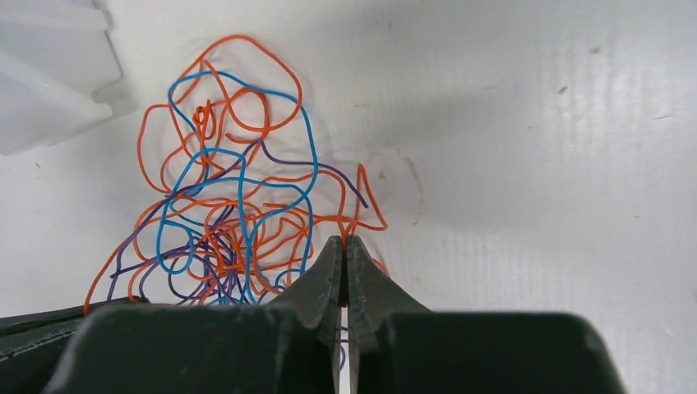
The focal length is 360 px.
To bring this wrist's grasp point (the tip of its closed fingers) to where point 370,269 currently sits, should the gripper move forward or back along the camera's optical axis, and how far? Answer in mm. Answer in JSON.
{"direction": "back", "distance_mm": 46}

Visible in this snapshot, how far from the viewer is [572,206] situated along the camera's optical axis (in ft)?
0.508

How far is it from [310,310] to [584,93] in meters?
0.139

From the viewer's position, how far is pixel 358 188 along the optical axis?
0.631ft

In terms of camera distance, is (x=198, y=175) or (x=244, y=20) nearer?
(x=244, y=20)

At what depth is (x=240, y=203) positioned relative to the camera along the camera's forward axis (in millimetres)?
220

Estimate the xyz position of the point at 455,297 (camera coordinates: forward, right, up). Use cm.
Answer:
(19.0, 5.7, -5.2)

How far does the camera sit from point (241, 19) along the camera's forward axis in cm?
18.8

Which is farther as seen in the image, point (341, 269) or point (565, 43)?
point (565, 43)

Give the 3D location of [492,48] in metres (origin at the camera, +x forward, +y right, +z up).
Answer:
(0.148, 0.060, 0.064)

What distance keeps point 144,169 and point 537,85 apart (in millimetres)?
241

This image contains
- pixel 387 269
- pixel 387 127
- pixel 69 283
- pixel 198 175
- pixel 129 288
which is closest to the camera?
pixel 387 127

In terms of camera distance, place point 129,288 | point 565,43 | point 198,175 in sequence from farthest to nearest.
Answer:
point 129,288 → point 198,175 → point 565,43

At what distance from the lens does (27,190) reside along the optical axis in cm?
31.9

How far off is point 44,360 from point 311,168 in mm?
157

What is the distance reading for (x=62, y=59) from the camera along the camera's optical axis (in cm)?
19.3

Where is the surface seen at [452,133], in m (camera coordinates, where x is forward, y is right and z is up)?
(0.165, 0.048, 0.031)

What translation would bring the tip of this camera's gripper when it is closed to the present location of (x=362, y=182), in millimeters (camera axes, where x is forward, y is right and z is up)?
(41, 8, 27)

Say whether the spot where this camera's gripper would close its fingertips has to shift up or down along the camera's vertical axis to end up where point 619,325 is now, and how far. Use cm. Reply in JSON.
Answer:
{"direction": "down", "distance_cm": 4.0}

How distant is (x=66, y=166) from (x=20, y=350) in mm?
182

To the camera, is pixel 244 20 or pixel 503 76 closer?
pixel 503 76

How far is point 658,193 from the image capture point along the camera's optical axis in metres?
0.141

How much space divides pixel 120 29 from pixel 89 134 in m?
0.088

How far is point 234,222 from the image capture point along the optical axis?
0.227 metres

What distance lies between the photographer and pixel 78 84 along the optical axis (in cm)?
20.1

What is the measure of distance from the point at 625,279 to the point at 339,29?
0.572 feet

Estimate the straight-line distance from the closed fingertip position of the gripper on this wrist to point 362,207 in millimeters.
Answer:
48
